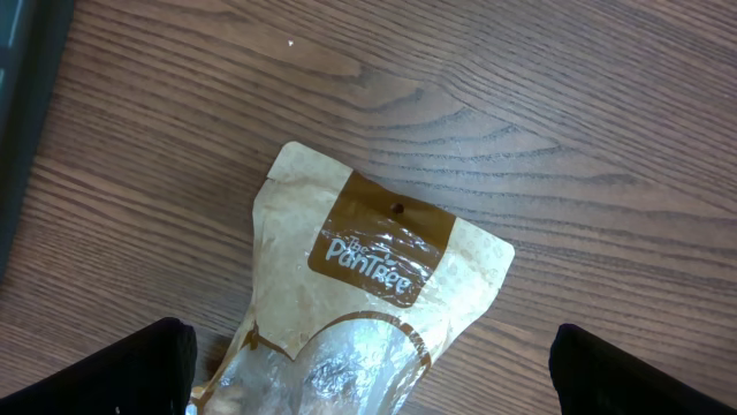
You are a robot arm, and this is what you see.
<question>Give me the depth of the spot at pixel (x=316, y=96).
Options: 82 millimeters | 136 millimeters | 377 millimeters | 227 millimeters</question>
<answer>227 millimeters</answer>
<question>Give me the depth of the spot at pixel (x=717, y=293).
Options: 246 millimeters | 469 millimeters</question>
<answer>246 millimeters</answer>
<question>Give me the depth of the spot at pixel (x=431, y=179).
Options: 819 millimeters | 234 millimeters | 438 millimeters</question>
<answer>234 millimeters</answer>
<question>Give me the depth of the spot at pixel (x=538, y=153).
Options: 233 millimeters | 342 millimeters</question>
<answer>233 millimeters</answer>
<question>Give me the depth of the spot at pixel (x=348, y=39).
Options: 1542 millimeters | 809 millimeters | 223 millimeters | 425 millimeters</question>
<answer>223 millimeters</answer>
